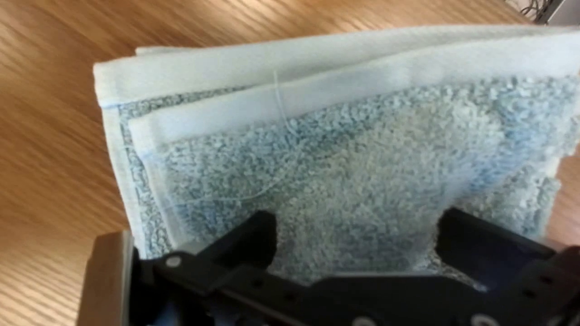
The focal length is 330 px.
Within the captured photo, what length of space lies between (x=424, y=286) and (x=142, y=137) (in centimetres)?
11.3

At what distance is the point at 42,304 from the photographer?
6.14 inches

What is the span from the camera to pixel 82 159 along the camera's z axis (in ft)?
0.486

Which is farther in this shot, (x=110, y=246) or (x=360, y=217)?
(x=360, y=217)

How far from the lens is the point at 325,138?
14.0cm

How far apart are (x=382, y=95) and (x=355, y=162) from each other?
0.030 metres

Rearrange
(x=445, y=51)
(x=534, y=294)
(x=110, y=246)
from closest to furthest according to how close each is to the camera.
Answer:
1. (x=534, y=294)
2. (x=110, y=246)
3. (x=445, y=51)

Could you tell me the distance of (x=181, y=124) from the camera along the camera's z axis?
0.134m

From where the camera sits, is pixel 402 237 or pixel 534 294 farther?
pixel 402 237

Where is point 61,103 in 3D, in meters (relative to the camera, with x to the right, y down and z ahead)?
(-0.100, -0.026, 0.145)

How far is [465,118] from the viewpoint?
0.134 m

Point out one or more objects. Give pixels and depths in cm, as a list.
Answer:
- blue towel (354, 168): 14.1 cm

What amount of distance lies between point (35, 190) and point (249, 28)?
0.393 ft

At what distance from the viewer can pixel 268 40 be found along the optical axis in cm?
14.5

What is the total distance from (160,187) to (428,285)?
107mm

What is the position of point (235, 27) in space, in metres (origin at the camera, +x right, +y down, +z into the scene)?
(-0.024, -0.059, 0.143)

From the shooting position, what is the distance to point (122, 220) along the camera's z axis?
0.152m

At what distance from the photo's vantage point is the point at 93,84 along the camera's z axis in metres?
0.144
